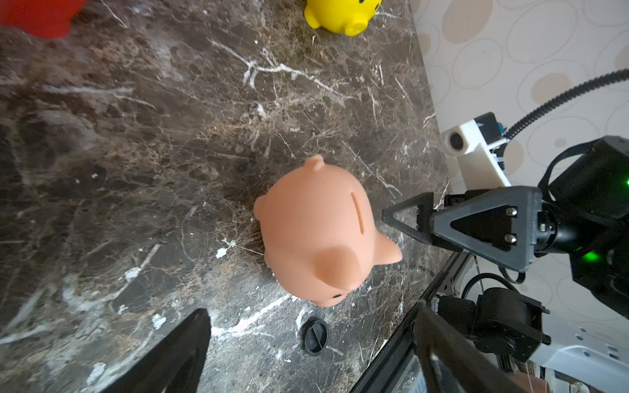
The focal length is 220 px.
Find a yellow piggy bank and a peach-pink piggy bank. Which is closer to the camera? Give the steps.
Yellow piggy bank: pixel (341, 15), depth ≈ 28.4 cm
Peach-pink piggy bank: pixel (324, 243), depth ≈ 15.9 cm
Depths: 15.9 < 28.4
Answer: peach-pink piggy bank
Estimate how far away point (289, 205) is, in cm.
16.6
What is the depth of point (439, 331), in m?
0.078
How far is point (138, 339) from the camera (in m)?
0.159
